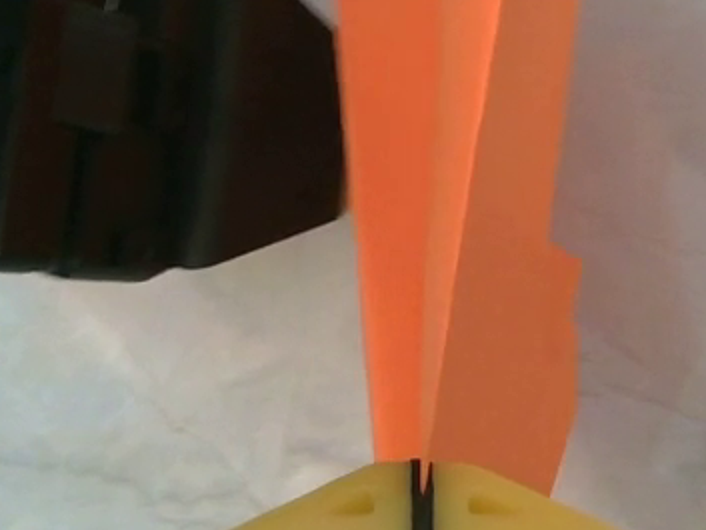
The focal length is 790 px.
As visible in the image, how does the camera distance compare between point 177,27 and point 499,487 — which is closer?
point 499,487

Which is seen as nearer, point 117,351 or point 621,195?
point 621,195

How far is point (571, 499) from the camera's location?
0.567 feet

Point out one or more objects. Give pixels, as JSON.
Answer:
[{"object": "folded orange paper", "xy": [463, 131]}]

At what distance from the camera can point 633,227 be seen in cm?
18.0

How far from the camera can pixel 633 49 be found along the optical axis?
0.191 m

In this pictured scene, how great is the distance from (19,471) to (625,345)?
0.587 ft

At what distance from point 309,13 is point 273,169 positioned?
0.033m

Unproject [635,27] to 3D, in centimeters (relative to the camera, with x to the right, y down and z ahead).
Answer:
(7.2, -6.1, 19.2)

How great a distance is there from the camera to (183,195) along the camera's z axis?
147mm

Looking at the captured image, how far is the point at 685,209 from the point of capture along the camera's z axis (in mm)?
176

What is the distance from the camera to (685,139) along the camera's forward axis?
7.07 inches

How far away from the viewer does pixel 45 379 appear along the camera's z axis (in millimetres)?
249

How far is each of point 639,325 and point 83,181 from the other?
0.120 metres

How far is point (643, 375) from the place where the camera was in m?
0.172

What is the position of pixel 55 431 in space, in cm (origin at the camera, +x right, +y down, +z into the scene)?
(-8.7, 4.8, 24.2)

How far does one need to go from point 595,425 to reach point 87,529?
143 millimetres
